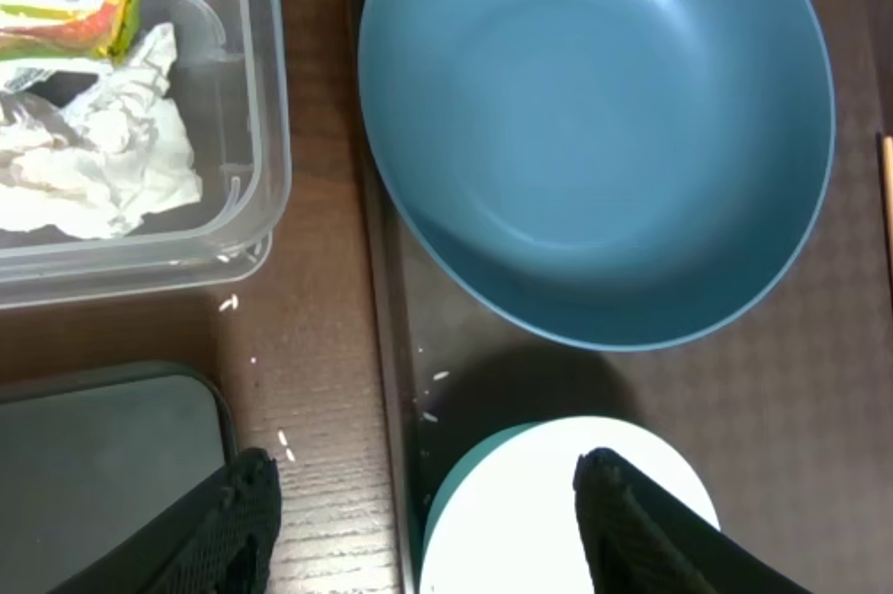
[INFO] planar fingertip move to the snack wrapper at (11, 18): Left 14.3 centimetres / up 6.5 centimetres.
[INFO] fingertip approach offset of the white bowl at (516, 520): 9.1 centimetres.
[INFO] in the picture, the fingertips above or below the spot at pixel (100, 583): Above.
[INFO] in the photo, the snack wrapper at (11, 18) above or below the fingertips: Above.
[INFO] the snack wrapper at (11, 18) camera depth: 19.8 centimetres.
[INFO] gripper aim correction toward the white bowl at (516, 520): Right 3.7 centimetres / down 11.5 centimetres.
